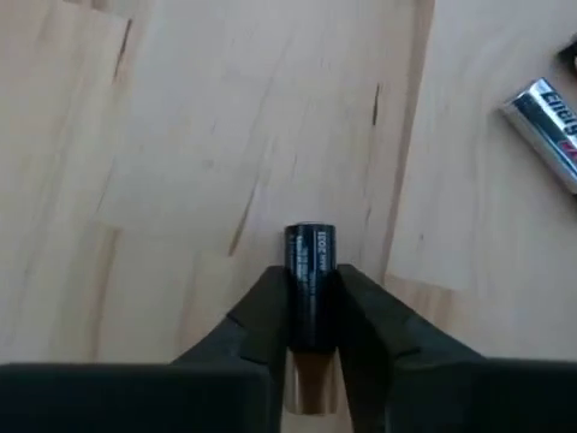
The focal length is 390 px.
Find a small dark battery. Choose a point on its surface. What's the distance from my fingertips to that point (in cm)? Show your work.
Where the fingertips would meet: at (303, 285), depth ≈ 10.9 cm
Small dark battery: at (309, 236), depth ≈ 10.0 cm
Ahead = object depth - fingertip depth = 10.0 - 10.9 = -0.9 cm
Right of the fingertips ≈ 0.1 cm
Down from the fingertips ≈ -1.4 cm
Straight-line distance = sqrt(ahead^2 + right^2 + down^2) = sqrt((-0.9)^2 + 0.1^2 + (-1.4)^2) = 1.7 cm
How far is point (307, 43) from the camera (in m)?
0.119
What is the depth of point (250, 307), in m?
0.079
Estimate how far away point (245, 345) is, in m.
0.065
